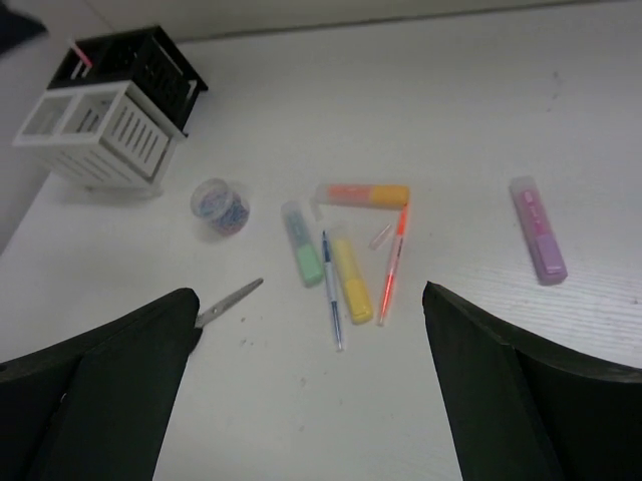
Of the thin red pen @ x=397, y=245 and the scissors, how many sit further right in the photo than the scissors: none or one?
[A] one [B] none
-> A
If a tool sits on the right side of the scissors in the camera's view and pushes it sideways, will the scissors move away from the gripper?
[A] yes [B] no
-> A
